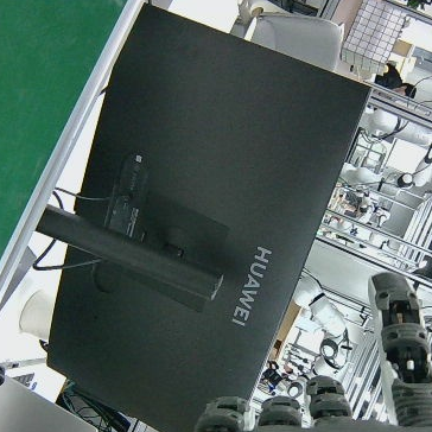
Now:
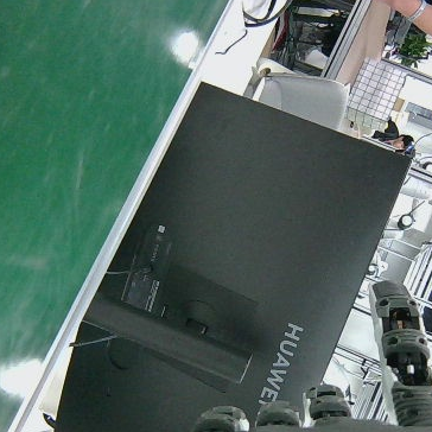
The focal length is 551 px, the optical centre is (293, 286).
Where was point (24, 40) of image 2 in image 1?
out of view
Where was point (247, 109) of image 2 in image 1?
[216, 40]
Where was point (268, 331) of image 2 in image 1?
[240, 254]
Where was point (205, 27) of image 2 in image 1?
out of view
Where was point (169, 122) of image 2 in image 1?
[113, 38]
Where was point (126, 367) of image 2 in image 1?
[110, 291]
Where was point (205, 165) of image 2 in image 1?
[178, 96]
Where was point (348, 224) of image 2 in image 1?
[312, 152]
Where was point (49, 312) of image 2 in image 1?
[9, 202]
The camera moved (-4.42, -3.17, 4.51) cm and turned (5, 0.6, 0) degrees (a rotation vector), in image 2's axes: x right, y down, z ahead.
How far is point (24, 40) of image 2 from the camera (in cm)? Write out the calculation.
Same point in image 1: out of view, so can't triangulate
Depth ≈ 17.4 cm
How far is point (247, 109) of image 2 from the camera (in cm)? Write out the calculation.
Same point in image 1: (216, 40)
Lens distortion: small
Without the rotation = (216, 40) rotated by (-5, -0.6, 0) degrees = (213, 95)
Parallax in x = 213 - 247 = -34 px
Pixels from centre = 213 - 293 = -80 px
Depth = (focal length × move right - pixels from centre × move ahead) / parallax = (551 × (-4.42) - (-80) × 4.51) / (-34) = (-2435.42 - (-360.8)) / (-34) = -2074.62 / (-34) = 61.0 cm
